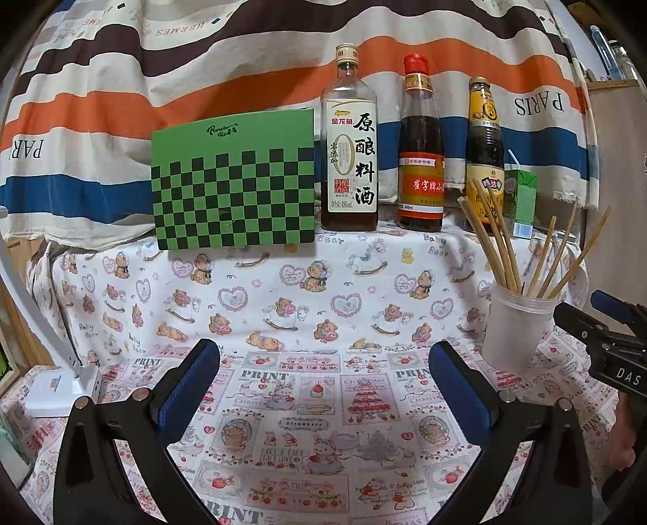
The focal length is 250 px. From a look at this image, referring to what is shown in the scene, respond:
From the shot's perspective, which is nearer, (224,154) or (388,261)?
(224,154)

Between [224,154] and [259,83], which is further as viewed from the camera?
[259,83]

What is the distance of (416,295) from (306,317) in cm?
13.8

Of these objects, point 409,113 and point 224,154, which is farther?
point 409,113

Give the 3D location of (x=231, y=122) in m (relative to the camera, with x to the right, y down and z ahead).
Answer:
(-0.085, -0.139, 0.194)

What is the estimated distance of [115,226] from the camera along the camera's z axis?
0.878 ft

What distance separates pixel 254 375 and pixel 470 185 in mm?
377

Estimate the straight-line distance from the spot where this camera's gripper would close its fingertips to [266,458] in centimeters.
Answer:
12.6

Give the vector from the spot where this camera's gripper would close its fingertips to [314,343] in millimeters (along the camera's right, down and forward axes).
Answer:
(-9, 59, 174)

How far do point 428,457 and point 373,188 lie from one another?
11.14 inches

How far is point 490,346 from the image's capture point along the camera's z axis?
0.815ft

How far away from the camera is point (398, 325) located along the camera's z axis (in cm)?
30.5

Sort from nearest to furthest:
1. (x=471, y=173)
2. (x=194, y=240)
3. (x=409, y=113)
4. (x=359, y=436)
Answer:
(x=359, y=436)
(x=194, y=240)
(x=409, y=113)
(x=471, y=173)

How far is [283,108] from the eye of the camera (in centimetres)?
32.0

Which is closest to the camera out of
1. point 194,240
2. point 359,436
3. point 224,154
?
point 359,436

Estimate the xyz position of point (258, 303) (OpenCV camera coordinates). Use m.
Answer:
(-0.074, 0.040, 0.280)

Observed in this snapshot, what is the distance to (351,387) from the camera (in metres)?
0.239

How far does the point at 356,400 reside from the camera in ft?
0.724

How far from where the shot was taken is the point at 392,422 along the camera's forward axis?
0.620ft

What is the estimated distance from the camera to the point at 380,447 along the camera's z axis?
0.536 ft

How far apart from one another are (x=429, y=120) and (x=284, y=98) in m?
0.215

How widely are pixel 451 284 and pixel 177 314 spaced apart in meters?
0.358

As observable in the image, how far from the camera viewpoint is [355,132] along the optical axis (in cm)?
25.4

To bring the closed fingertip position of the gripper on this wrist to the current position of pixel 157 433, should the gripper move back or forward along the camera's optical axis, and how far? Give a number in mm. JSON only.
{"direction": "back", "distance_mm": 80}

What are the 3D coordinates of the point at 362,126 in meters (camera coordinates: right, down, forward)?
(0.046, -0.167, 0.251)

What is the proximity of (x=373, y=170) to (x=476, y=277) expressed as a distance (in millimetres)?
199

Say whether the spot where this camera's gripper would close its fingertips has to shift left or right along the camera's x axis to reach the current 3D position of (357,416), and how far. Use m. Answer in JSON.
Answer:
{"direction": "right", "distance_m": 0.033}
